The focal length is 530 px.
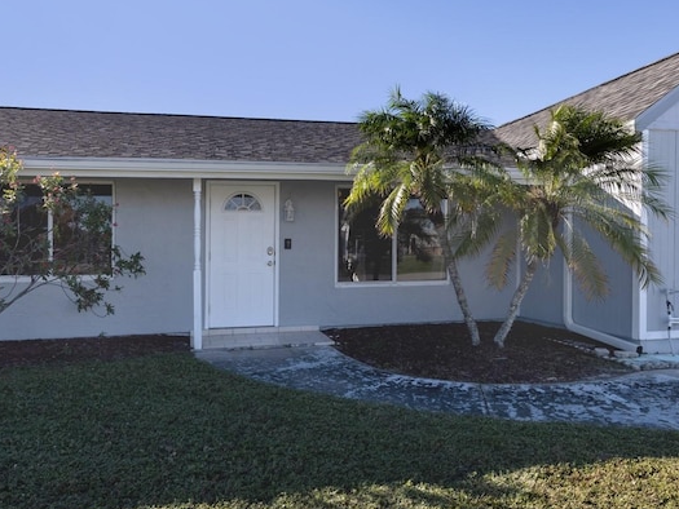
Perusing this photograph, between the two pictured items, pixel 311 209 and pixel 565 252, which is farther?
pixel 311 209

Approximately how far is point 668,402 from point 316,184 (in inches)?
223

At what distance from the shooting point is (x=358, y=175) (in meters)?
6.76

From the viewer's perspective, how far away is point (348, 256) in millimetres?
8856

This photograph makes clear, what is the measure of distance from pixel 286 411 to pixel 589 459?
8.23ft

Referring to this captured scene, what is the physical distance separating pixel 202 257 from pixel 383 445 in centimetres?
506

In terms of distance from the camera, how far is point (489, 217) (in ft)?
22.1

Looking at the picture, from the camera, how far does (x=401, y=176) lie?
6.33 metres

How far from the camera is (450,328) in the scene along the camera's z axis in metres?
8.67

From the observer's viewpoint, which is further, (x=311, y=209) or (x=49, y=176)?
(x=311, y=209)

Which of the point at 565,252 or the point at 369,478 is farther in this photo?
the point at 565,252

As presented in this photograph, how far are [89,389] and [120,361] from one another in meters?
1.18

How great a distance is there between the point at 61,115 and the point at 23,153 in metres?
3.58

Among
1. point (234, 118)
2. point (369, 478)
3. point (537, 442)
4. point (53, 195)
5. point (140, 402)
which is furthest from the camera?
point (234, 118)

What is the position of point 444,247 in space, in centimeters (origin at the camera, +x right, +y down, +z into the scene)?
(139, -9, 705)

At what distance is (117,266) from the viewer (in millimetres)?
7063

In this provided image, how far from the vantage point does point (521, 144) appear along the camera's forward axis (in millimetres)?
9549

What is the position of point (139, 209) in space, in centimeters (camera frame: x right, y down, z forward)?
(-300, -67, 808)

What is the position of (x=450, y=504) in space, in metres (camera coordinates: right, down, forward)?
(0.67, 1.50, 3.13)

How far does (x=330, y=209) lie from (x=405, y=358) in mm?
3022

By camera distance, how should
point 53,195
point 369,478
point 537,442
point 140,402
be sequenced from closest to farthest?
point 369,478 < point 537,442 < point 140,402 < point 53,195

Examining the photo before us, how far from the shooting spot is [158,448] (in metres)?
3.94

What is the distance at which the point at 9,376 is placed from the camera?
5.81 m
